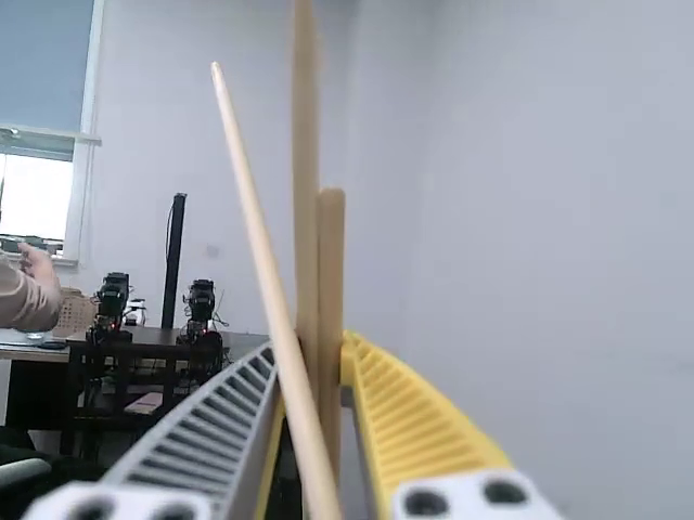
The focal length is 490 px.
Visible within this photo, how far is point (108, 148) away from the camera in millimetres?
2367

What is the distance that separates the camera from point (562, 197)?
3.623 ft

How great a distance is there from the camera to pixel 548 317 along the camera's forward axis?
3.520 ft

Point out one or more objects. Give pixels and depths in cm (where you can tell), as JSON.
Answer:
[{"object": "dark desk", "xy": [131, 339]}, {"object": "bright window", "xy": [38, 195]}, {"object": "pale grey wall", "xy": [542, 163], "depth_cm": 117.9}]

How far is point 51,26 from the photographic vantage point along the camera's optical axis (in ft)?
7.71

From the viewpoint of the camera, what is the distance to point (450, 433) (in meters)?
0.09

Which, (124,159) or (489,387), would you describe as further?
(124,159)

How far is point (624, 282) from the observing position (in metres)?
0.94

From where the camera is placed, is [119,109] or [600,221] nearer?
[600,221]

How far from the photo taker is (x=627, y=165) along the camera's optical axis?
0.98 meters

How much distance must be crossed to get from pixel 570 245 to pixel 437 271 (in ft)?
1.63

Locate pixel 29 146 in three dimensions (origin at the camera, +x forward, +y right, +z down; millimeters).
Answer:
(2323, -1494, -538)

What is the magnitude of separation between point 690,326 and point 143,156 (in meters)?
2.30

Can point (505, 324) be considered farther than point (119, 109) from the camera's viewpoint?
No

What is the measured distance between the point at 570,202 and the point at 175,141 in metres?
1.94

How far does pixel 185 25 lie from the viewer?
96.17 inches

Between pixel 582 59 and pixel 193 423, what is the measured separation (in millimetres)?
1295

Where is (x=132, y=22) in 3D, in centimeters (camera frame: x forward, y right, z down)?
(240.6, -104.2, -116.7)
